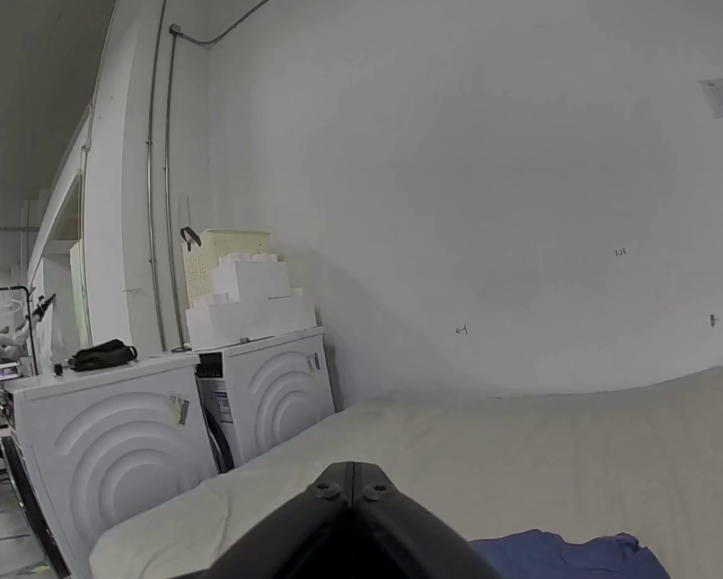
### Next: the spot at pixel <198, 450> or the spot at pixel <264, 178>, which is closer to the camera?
The spot at pixel <198, 450>

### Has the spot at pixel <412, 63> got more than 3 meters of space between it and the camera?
Nope

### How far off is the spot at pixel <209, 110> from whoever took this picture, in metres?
2.16 meters

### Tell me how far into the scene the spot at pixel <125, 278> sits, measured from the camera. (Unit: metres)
1.58 meters

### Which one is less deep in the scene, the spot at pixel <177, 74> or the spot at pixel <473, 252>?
The spot at pixel <473, 252>

